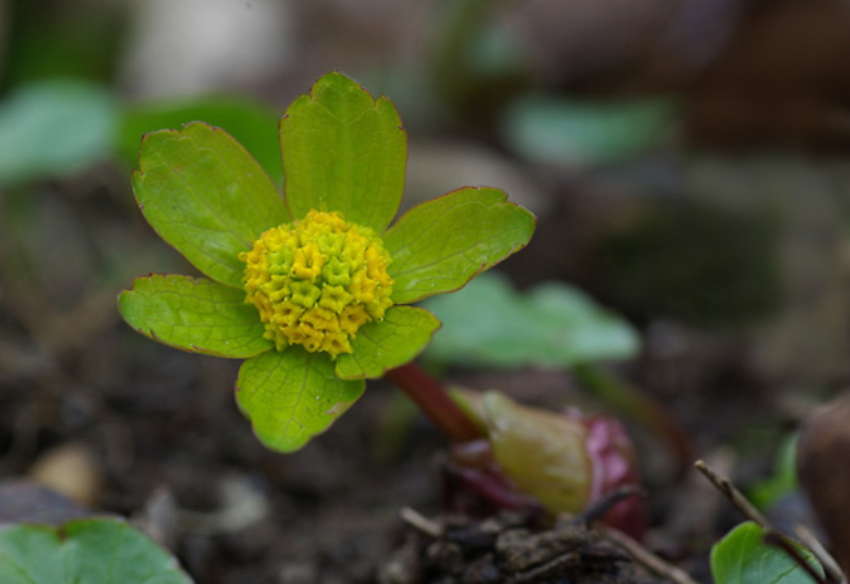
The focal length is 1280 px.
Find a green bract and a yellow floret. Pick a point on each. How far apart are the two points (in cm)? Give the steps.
Green bract: at (316, 181), depth ≈ 6.5 cm
Yellow floret: at (318, 282), depth ≈ 6.2 cm
Difference across the image ≈ 0.5 cm
Depth difference = 6.5 - 6.2 = 0.3 cm
Distance = √(difference across the image² + depth difference²) = √(0.5² + 0.3²) = 0.6 cm
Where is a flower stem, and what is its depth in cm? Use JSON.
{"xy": [434, 402], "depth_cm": 6.6}
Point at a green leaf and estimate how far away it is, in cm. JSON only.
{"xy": [527, 327], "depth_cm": 9.0}
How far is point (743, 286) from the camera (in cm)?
10.8
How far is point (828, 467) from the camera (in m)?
0.065
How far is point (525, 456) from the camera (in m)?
0.066
